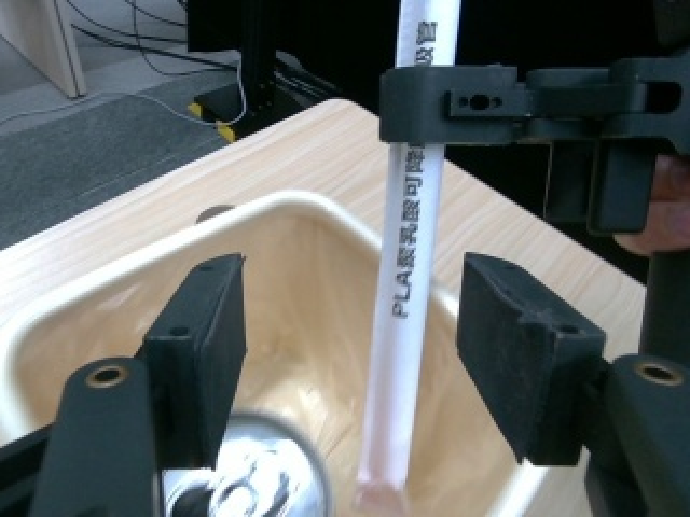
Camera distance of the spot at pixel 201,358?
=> 6.9 centimeters
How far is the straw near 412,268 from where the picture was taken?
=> 15.4 centimeters
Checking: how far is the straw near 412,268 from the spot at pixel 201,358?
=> 9.6 centimeters
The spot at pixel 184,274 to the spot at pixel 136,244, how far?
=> 19.9 centimeters
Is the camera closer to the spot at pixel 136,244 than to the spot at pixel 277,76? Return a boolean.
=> true
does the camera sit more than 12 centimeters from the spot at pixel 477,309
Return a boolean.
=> false
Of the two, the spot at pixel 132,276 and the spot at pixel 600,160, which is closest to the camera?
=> the spot at pixel 600,160
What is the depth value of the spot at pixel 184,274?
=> 20.0 centimeters
